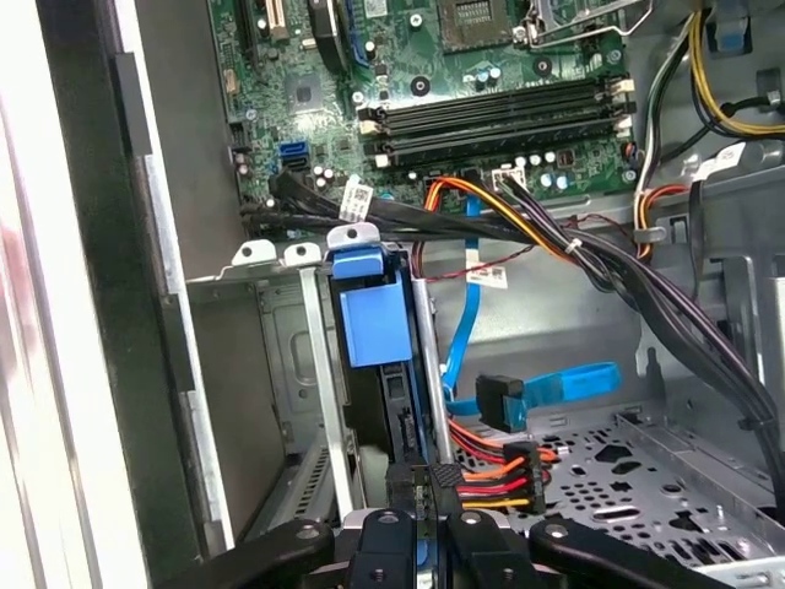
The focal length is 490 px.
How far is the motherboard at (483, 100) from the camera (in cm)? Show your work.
Real span ≈ 24.2 cm
Opposite edges: (225, 103), (633, 99)
Span in the image = √((633 − 225)² + (103 − 99)²) = 408 px
Distance from the camera = focal length × real span / span in the image = 490 × 24.2 / 408 = 29.1 cm
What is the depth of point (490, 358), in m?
0.324
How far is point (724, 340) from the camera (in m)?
0.204
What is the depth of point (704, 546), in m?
0.184
